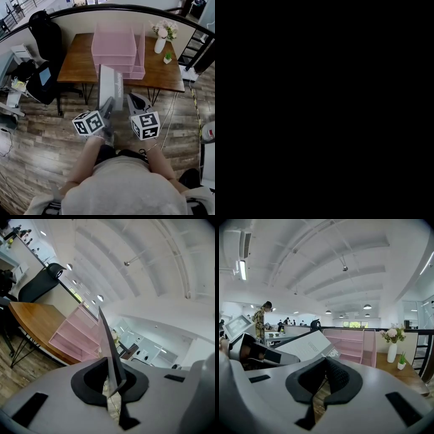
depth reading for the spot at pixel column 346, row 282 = 3.0 meters
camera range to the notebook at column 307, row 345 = 0.2 meters
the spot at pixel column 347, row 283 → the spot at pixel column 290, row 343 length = 4.1 meters
